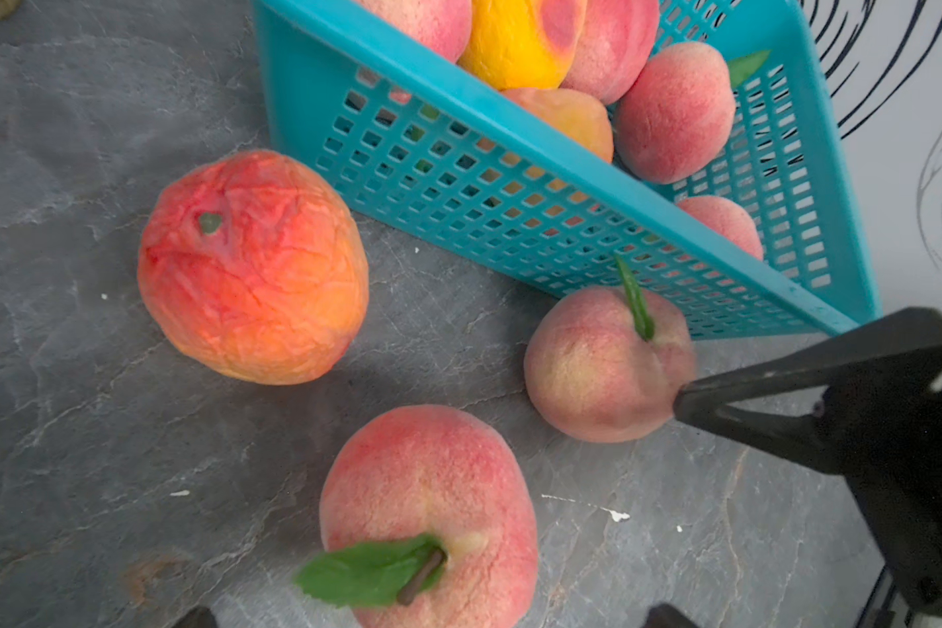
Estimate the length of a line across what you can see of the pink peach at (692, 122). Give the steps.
Real span ≈ 7.4 cm
Edges: (634, 84), (725, 144)
Apparent span = sqrt((725 - 634)^2 + (144 - 84)^2) = 109 px
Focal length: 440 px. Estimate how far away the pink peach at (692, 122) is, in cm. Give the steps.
Distance from the camera = focal length * real span / apparent span = 440 * 7.4 / 109 = 29.9 cm
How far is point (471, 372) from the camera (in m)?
0.232
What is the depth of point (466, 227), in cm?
20.6
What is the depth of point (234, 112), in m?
0.202
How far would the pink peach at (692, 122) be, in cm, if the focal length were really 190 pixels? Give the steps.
Distance from the camera = focal length * real span / apparent span = 190 * 7.4 / 109 = 12.9 cm
